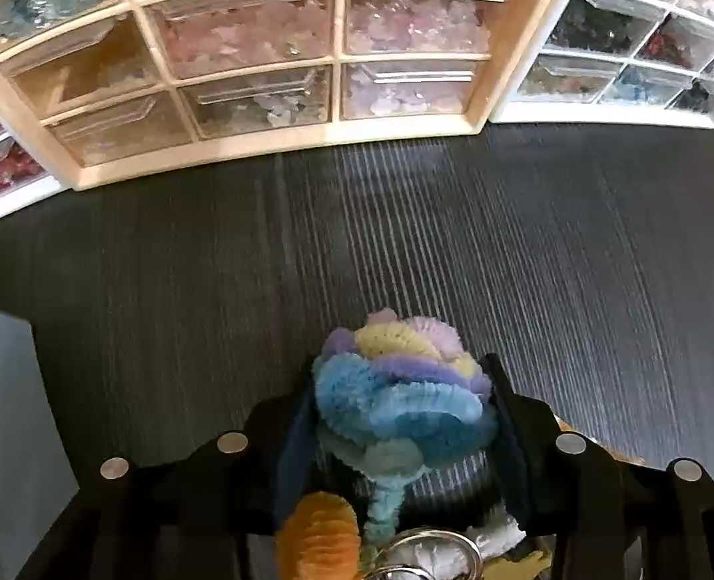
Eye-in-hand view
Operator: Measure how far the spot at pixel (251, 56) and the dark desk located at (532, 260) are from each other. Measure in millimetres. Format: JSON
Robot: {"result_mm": 124}
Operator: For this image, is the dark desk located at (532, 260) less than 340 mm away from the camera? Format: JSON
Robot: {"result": true}
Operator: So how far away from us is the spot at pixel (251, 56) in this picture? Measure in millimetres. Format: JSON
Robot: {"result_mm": 110}
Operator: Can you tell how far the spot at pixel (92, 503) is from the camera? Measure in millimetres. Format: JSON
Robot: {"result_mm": 60}
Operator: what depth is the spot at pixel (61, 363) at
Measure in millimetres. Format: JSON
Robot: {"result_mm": 128}
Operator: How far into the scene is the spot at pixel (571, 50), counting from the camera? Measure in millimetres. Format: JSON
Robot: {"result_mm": 123}
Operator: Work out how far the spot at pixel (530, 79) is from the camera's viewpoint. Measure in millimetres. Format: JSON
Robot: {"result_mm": 140}
